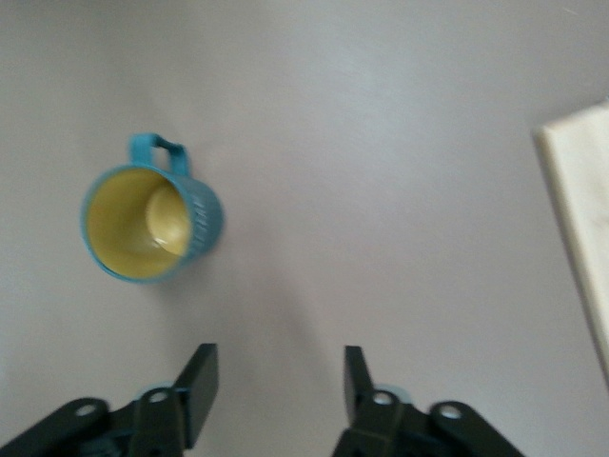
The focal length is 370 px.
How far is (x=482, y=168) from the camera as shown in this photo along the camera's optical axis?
33.5 centimetres

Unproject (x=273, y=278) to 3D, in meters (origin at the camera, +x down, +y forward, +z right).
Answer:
(0.046, 0.349, -0.031)

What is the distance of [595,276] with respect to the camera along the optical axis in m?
0.333

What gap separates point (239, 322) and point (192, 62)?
0.803ft

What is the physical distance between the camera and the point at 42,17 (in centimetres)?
33.2

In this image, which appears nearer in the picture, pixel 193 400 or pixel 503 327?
pixel 193 400

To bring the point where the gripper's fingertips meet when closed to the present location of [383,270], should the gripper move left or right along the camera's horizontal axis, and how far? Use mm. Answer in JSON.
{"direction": "right", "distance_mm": 82}

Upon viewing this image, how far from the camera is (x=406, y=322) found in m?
0.349

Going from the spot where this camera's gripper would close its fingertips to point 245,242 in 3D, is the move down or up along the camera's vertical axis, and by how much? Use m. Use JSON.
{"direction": "up", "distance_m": 0.048}

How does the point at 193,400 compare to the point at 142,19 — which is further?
the point at 142,19

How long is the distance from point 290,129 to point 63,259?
0.251 m

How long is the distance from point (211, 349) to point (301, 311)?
20.3 centimetres

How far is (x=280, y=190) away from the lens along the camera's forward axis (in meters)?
0.342

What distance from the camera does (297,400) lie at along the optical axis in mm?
358

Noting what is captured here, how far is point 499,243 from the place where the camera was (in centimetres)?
34.1

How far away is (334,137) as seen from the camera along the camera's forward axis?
336mm

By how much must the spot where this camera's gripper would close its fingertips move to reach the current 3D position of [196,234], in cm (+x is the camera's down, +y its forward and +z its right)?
(-5.6, 10.6, -7.0)

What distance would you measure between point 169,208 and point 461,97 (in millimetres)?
277

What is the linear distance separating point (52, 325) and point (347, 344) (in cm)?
28.9

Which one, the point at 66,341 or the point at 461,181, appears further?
the point at 66,341

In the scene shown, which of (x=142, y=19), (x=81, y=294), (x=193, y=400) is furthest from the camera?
(x=81, y=294)

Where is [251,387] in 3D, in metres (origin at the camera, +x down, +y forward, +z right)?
(0.153, 0.358, -0.054)

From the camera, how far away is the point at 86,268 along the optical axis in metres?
0.352

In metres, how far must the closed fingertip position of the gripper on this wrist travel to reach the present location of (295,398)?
0.221

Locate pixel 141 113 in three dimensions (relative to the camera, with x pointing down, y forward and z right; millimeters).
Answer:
(-107, 338, -153)

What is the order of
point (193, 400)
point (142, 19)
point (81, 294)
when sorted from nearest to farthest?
point (193, 400) → point (142, 19) → point (81, 294)

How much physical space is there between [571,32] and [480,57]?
81 mm
